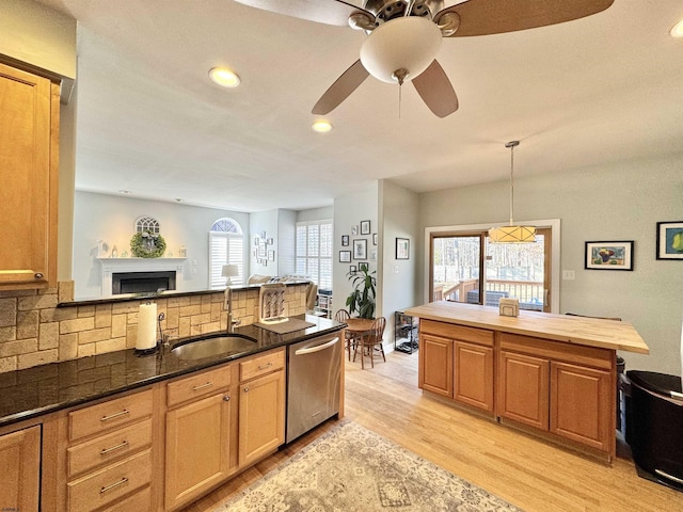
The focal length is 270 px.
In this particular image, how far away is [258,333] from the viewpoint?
7.27 ft

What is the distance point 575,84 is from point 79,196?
772 cm

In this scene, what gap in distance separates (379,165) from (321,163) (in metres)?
0.77

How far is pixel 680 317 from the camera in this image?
10.2ft

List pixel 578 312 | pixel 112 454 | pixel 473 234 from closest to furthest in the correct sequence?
pixel 112 454, pixel 578 312, pixel 473 234

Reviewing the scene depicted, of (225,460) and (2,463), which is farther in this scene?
(225,460)

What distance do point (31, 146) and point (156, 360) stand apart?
4.06 ft

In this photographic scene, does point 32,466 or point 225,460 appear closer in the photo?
point 32,466

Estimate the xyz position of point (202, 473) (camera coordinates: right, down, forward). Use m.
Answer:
(-0.84, 1.30, 1.65)

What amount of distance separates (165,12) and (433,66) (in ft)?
4.39

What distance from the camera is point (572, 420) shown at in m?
2.16

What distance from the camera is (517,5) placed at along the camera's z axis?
0.99 m

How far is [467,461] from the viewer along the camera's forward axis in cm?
209

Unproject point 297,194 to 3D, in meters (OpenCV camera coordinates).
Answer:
(-0.91, -1.26, 5.62)

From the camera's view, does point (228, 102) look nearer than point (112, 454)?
No

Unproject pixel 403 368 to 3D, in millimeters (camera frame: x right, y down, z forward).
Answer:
(873, 1574, 3834)

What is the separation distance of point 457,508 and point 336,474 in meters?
0.79

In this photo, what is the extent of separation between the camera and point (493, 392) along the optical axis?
2.54 meters

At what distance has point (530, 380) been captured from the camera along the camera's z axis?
234 cm

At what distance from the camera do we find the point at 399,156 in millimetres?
3291

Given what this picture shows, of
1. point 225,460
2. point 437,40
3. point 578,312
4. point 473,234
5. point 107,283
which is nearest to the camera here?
point 437,40

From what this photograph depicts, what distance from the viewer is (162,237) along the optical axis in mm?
6547

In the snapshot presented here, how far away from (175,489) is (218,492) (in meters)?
0.35
